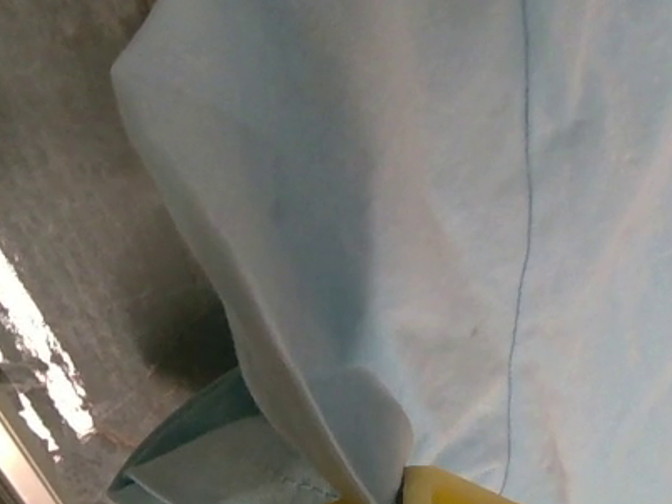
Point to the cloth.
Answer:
x=365, y=280
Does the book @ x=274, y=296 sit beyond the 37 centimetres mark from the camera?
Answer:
I don't see a book.
